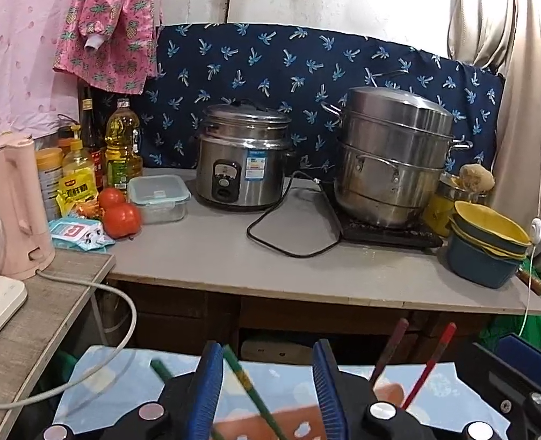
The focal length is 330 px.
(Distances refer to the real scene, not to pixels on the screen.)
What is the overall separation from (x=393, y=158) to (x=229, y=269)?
42.9 centimetres

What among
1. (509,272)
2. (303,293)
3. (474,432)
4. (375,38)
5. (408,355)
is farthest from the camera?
(375,38)

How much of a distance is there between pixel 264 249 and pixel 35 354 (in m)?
0.494

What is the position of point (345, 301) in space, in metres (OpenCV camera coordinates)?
(0.139, 0.147, 0.585)

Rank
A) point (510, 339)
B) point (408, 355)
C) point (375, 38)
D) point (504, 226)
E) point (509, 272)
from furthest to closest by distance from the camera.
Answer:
point (375, 38), point (408, 355), point (504, 226), point (509, 272), point (510, 339)

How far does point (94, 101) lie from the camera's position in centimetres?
96.5

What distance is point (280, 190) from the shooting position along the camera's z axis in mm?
916

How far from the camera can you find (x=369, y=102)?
68.3 cm

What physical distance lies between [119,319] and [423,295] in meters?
0.729

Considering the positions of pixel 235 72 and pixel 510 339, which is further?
pixel 235 72

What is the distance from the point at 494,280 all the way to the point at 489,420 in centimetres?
39.5

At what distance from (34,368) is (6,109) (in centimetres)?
67.8

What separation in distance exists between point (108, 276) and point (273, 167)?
18.73 inches

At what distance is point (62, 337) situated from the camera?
381 mm

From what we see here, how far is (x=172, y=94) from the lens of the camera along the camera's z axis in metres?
1.011

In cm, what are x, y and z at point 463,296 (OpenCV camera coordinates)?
(42.9, 15.6, 62.9)

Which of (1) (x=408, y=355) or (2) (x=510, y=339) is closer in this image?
(2) (x=510, y=339)

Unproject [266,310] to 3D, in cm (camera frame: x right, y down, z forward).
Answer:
(-0.8, 19.7, 70.6)

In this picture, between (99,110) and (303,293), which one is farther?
(99,110)

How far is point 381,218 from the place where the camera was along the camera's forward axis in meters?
0.766

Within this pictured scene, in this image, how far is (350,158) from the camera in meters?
0.762

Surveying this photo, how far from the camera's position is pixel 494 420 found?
1.152 ft

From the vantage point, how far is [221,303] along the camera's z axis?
2.432 ft
